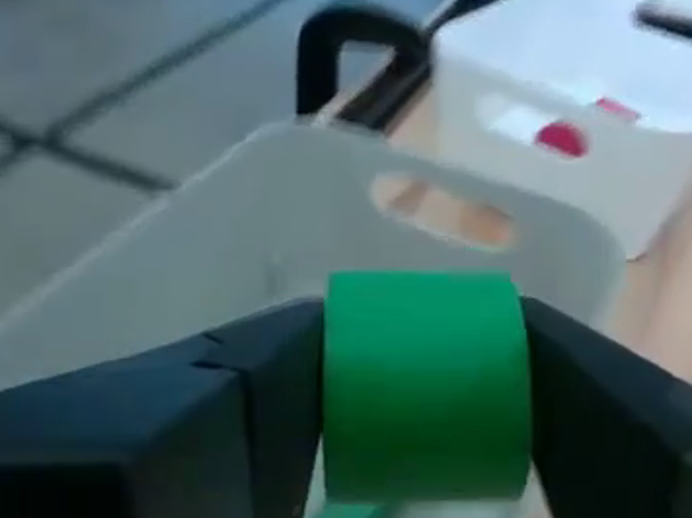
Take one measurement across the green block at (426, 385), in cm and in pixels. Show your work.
Real span ~ 3.4 cm
Opposite edges: (426, 273), (426, 499)
Span in the image = 499 - 273 = 226 px
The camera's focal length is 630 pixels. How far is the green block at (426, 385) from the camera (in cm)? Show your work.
Distance from the camera = focal length * real span / span in the image = 630 * 3.4 / 226 = 9.5 cm
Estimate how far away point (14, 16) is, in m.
2.51
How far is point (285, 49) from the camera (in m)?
2.36
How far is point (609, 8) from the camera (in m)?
0.43
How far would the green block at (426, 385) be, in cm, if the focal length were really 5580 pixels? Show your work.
Distance from the camera = focal length * real span / span in the image = 5580 * 3.4 / 226 = 83.9 cm
